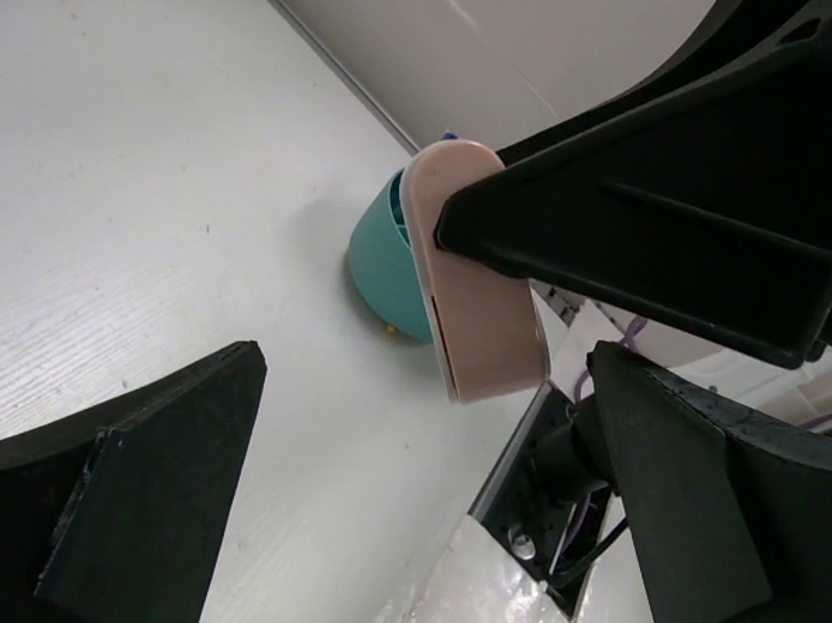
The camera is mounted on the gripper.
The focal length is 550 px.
Question: does the cup at (377, 267) fall within 0.16m of gripper tips
Answer: No.

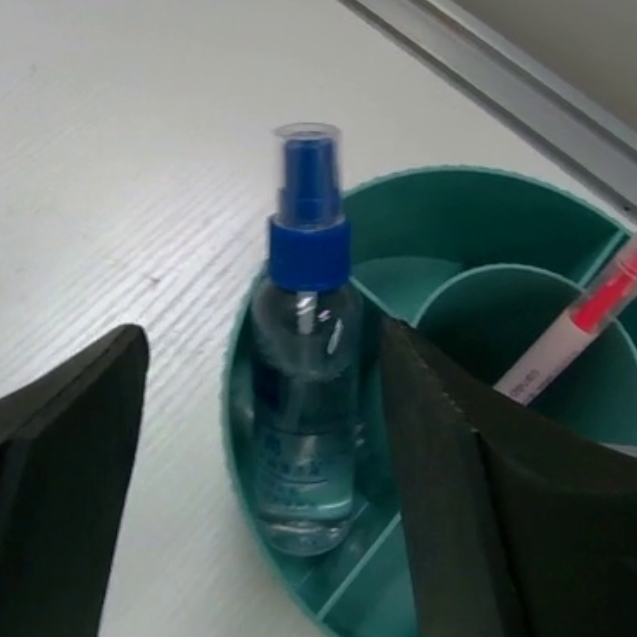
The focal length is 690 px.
Question: does the thin orange-pink pencil at (629, 280) fall within 0.044m of gripper tips
Answer: No.

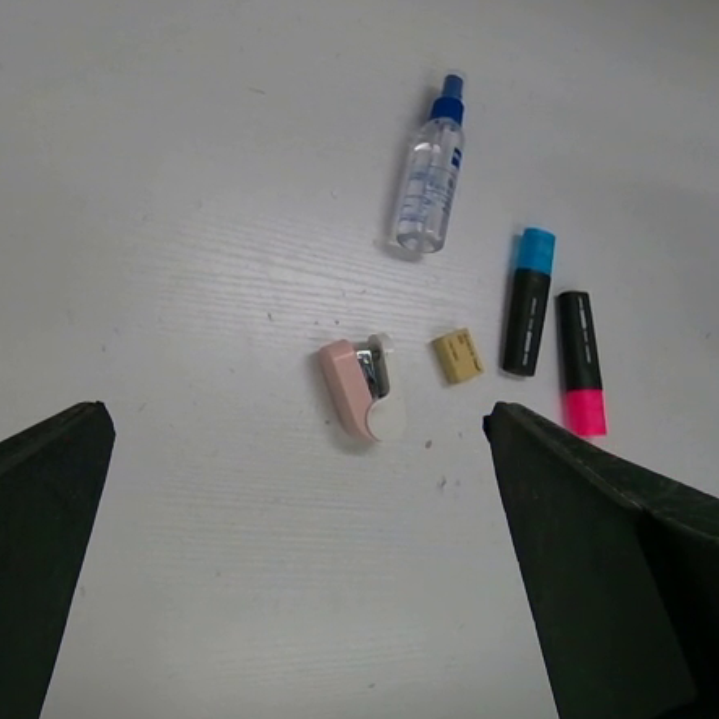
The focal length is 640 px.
Question: does the bottle fall within 0.54m of gripper tips
Answer: Yes.

